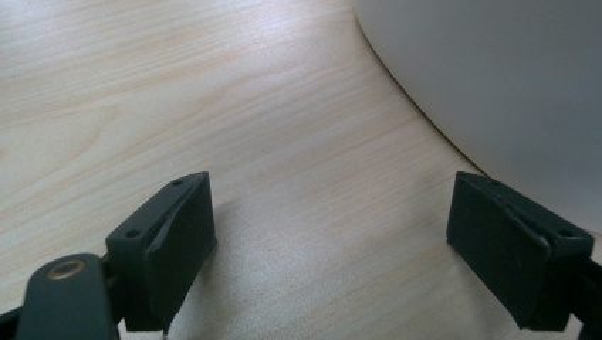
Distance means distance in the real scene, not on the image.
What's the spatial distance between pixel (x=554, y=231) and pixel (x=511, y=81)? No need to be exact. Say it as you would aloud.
Two inches.

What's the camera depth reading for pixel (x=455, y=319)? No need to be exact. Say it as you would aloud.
Four inches.

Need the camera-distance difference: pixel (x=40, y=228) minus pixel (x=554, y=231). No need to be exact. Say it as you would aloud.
Two inches.

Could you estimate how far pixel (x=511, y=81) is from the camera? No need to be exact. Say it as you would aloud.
Four inches.

